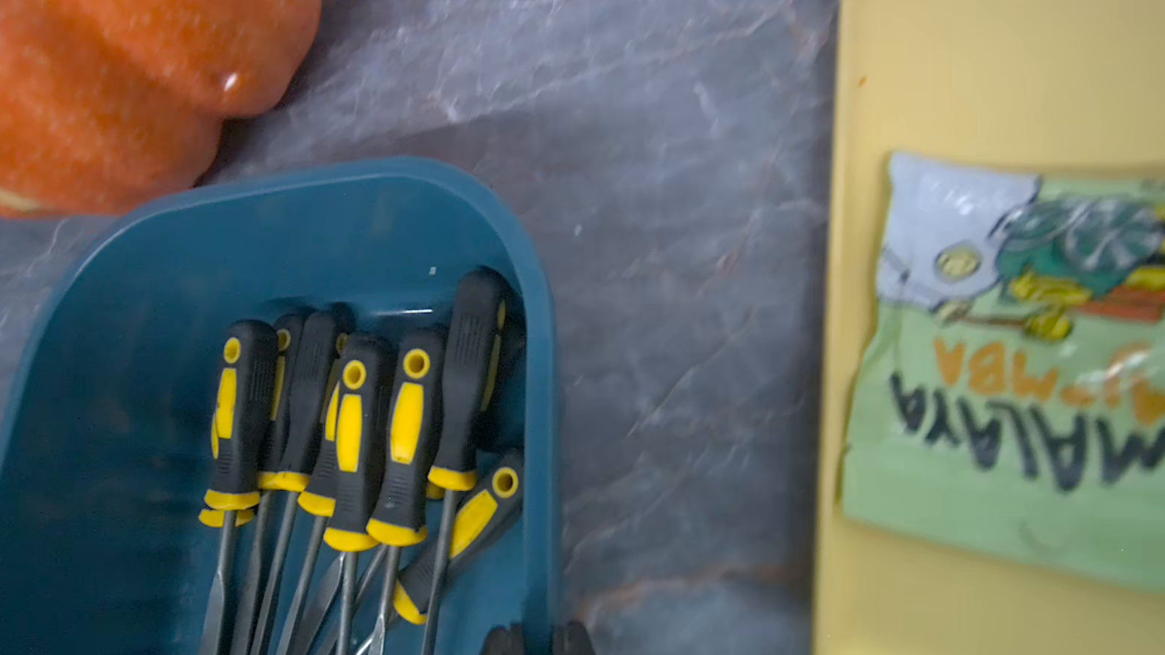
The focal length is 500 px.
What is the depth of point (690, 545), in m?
0.15
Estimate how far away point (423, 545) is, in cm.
16.1
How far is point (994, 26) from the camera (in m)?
0.15
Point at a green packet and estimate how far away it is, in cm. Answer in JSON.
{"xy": [1055, 428], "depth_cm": 12.3}
